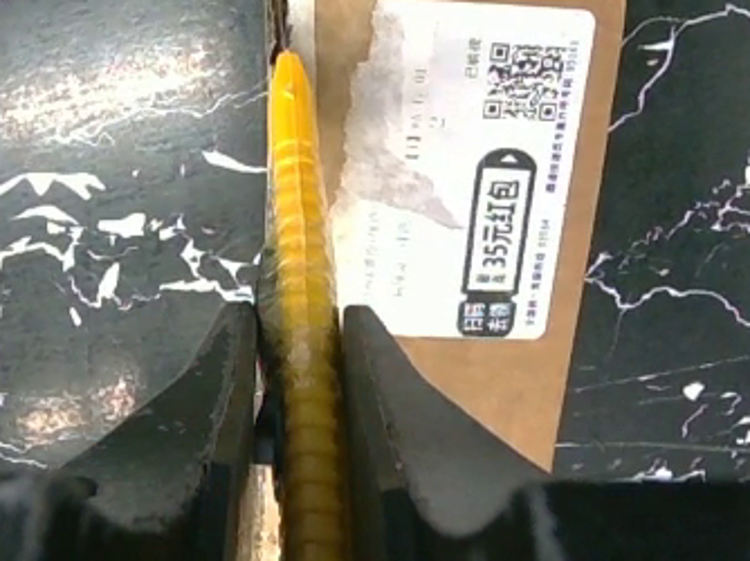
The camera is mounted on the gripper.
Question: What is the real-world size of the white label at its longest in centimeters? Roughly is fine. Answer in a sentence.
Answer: It measures roughly 8 centimetres.

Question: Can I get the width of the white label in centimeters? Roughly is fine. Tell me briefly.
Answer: Best guess: 5 centimetres.

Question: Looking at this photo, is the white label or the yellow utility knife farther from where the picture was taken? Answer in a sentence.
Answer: The white label is deeper.

